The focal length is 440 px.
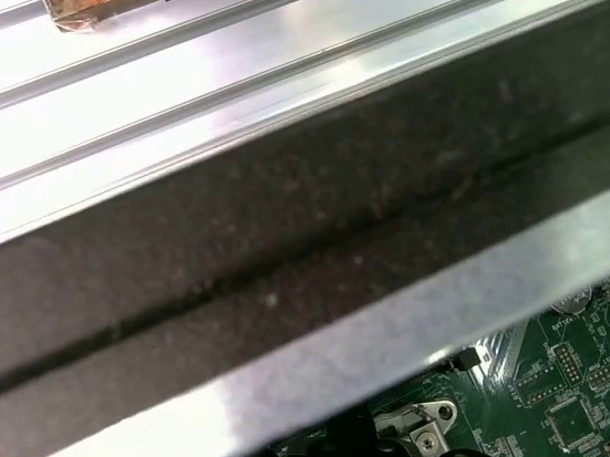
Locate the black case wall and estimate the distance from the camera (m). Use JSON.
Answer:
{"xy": [296, 246], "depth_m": 0.028}

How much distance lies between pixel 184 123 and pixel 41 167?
68 millimetres

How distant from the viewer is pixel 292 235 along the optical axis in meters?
0.028

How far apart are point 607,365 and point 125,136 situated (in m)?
0.234

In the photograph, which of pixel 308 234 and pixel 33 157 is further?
pixel 33 157

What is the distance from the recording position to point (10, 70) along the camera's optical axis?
212 millimetres

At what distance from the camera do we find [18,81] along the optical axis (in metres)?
0.211

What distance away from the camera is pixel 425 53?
0.221 metres

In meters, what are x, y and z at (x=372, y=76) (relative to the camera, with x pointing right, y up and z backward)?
(0.034, 0.075, -0.218)

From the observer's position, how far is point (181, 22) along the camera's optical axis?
21.8 cm

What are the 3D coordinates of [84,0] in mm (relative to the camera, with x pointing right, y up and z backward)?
(-104, 108, -211)

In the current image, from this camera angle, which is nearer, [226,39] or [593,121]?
[593,121]

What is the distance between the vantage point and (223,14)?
220mm

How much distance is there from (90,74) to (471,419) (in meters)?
0.230

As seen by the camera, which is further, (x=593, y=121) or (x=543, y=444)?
(x=543, y=444)

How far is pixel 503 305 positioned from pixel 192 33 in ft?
0.739

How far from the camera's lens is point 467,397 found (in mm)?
170

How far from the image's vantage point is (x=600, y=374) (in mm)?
174
